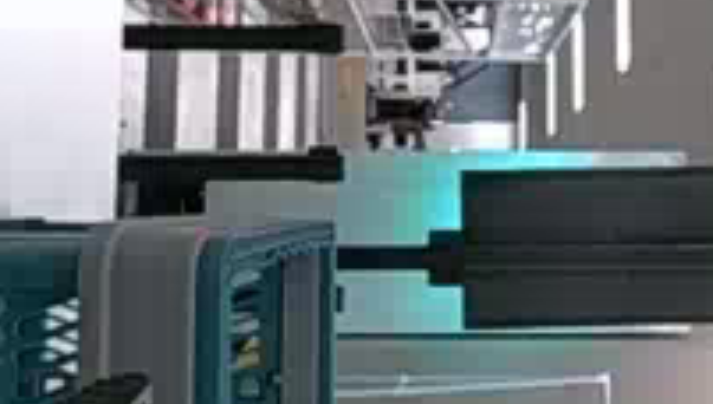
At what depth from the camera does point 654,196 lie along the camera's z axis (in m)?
1.564

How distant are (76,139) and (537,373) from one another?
5.933ft

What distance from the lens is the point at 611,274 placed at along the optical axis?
154.1 centimetres

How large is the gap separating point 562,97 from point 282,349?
239.28 inches

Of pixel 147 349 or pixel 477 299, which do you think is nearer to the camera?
pixel 147 349

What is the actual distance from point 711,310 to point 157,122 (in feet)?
7.647

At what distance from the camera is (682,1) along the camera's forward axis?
4681 mm

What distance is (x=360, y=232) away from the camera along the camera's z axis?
2.652 metres

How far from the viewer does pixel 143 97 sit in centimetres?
308.0

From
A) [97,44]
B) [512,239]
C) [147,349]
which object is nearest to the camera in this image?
[147,349]

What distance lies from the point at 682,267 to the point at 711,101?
308.6 cm

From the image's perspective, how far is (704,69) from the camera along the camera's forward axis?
430.0 cm

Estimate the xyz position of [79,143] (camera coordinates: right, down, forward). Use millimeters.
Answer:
(-254, -56, 758)

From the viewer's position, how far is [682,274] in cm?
152.9

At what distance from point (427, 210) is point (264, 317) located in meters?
2.046

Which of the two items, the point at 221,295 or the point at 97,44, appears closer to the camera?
the point at 221,295

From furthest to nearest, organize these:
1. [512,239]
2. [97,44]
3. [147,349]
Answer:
[512,239] → [97,44] → [147,349]

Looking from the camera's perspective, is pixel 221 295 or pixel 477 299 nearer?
pixel 221 295

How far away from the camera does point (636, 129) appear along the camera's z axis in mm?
5406

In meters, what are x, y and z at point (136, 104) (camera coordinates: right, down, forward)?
(-0.814, -0.373, 3.028)

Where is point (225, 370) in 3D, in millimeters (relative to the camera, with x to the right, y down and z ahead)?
(-53, 69, 333)

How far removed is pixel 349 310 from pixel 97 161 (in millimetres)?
1662

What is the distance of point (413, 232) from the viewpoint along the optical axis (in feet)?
8.603
